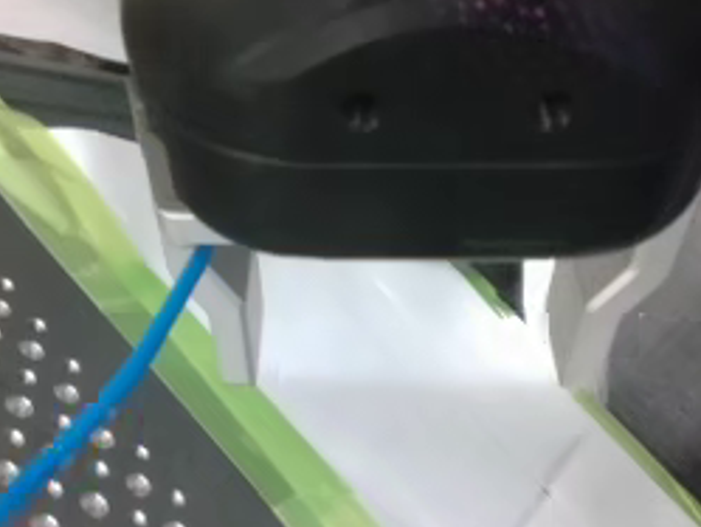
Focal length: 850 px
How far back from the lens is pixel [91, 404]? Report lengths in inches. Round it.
approx. 11 in
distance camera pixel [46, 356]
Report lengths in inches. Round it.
approx. 12 in
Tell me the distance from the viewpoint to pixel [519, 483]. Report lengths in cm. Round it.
approx. 47 cm
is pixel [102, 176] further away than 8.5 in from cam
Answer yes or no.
yes
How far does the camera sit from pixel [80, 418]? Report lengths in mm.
approx. 271 mm
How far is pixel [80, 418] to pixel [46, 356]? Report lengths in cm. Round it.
approx. 3 cm
